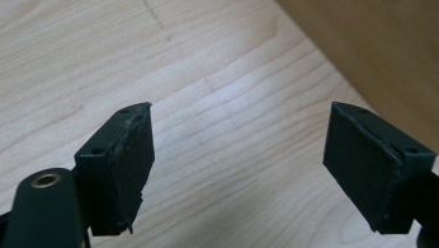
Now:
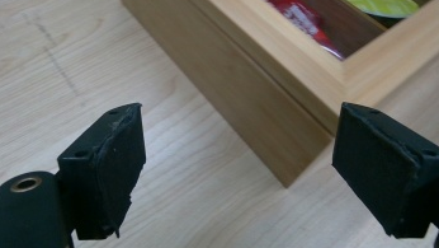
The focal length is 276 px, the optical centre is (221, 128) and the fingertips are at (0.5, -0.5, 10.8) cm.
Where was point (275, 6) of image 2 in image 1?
out of view
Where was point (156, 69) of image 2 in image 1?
[254, 6]
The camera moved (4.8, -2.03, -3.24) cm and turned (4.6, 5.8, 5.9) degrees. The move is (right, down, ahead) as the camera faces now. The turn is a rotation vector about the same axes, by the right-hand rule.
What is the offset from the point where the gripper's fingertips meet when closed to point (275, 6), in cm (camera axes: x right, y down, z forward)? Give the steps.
In image 1: out of view, so can't triangulate
Depth ≈ 18.2 cm
Right of the camera = (x - centre x) · depth / focal length = (275 - 221) · 18.2 / 276 = 3.6 cm
Down from the camera = (y - centre y) · depth / focal length = (6 - 128) · 18.2 / 276 = -8.0 cm
Offset = (right, down, depth) - fingertips = (3.6, -8.0, 18.2) - (0.5, -0.5, 10.8) = (3.1, -7.5, 7.4) cm
Between the fingers? no
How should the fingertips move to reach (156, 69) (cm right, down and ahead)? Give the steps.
In image 1: (254, 6)
Lens distortion: small
Corrected for the turn = (254, 6) rotated by (-4.6, -5.8, -5.9) degrees = (214, 31)
Parallax in x = 214 - 156 = 58 px
Pixels from centre = 214 - 221 = -7 px
Depth = (focal length · move right - pixels from centre · move ahead) / parallax = (276 · 4.8 - (-7) · (-3.24)) / 58 = (1324.8 - 22.68) / 58 = 1302.12 / 58 = 22.5 cm
Right of the camera = (x - centre x) · depth / focal length = (156 - 221) · 22.5 / 276 = -5.3 cm
Down from the camera = (y - centre y) · depth / focal length = (69 - 128) · 22.5 / 276 = -4.8 cm
Offset = (right, down, depth) - fingertips = (-5.3, -4.8, 22.5) - (0.5, -0.5, 10.8) = (-5.8, -4.3, 11.7) cm
Between the fingers? no
